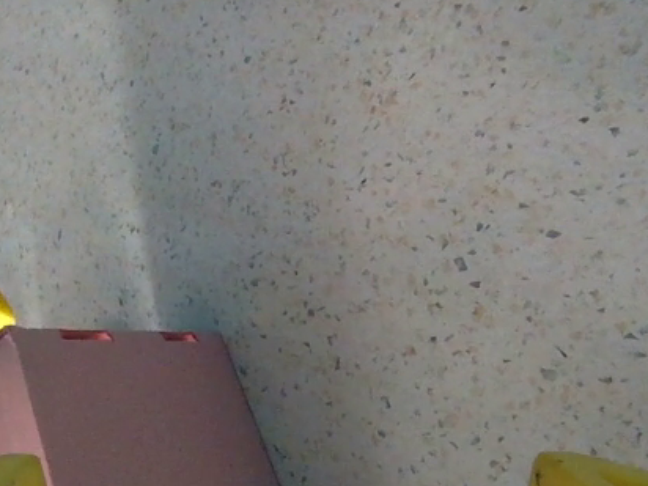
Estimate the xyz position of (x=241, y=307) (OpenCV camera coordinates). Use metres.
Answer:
(-0.033, 0.026, 0.243)

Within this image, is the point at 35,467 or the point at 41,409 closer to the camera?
the point at 35,467

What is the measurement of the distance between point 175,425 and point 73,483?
0.04 m

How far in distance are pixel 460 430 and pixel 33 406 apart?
0.12 m

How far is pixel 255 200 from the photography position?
242 millimetres

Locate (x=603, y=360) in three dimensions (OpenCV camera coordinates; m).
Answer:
(0.074, 0.032, 0.169)

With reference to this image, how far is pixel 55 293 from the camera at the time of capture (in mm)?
319

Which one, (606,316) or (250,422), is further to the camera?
(250,422)

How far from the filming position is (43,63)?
0.34 meters

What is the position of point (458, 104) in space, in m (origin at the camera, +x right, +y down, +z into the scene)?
(0.042, -0.043, 0.196)

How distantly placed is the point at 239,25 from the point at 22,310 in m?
0.21

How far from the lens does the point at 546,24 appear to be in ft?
0.60

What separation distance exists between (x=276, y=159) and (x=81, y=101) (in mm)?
141

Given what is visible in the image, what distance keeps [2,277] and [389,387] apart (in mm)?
262

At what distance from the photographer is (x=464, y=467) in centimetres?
18.8

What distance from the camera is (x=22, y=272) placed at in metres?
0.34

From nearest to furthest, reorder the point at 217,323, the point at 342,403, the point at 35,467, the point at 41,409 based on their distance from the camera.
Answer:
the point at 35,467
the point at 41,409
the point at 342,403
the point at 217,323

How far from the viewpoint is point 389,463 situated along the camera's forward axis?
0.20m

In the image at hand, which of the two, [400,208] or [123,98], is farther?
[123,98]

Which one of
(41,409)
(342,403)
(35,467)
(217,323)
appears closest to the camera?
(35,467)

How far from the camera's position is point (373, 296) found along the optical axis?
8.25 inches

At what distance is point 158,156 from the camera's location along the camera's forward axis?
0.908ft

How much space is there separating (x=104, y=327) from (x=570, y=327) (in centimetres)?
21.3
